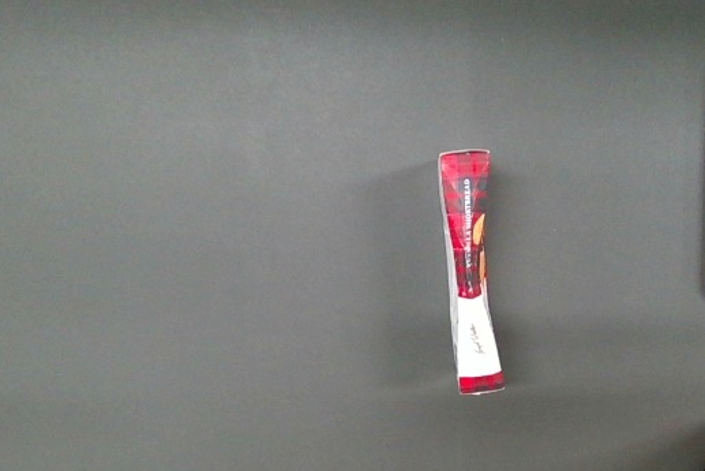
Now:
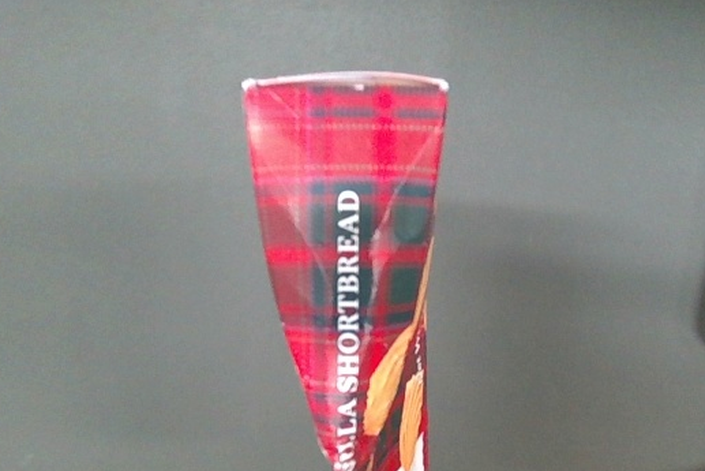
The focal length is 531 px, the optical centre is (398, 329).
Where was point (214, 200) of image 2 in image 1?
[291, 226]
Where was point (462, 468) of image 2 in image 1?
[518, 439]
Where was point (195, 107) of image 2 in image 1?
[272, 152]
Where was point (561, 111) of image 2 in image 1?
[566, 125]
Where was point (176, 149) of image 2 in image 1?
[258, 188]
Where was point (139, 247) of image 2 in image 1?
[228, 273]
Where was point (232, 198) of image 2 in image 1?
[305, 223]
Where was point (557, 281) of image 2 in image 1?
[580, 263]
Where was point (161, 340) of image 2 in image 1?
[248, 352]
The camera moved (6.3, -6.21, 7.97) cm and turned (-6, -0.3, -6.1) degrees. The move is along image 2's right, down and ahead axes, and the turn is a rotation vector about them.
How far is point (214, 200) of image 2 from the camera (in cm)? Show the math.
In image 1: (291, 226)
Lens distortion: small
With the camera's turn undone = (291, 226) rotated by (6, 0.3, 6.1) degrees = (306, 156)
Disparity in x = 306 - 214 = 92 px
Pixels from centre = 306 - 398 = -92 px
Depth = (focal length * move right - pixels from centre * move ahead) / disparity = (531 * 6.3 - (-92) * 7.97) / 92 = (3345.3 - (-733.24)) / 92 = 4078.54 / 92 = 44.3 cm
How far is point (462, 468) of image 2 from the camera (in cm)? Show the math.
In image 1: (518, 439)
Lens distortion: small
With the camera's turn undone = (518, 439) rotated by (6, 0.3, 6.1) degrees = (510, 394)
Disparity in y = 394 - 468 = -74 px
Pixels from centre = 394 - 329 = 65 px
Depth = (focal length * move down - pixels from centre * move ahead) / disparity = (531 * (-6.21) - 65 * 7.97) / (-74) = (-3297.51 - 518.05) / (-74) = -3815.56 / (-74) = 51.6 cm
